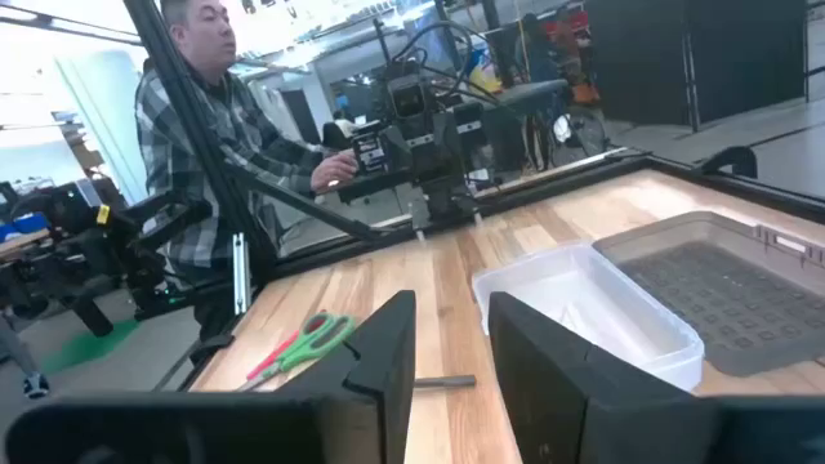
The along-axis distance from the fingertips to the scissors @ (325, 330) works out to 35 centimeters.
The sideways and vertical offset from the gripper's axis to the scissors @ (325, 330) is 12 centimeters left and 24 centimeters down.
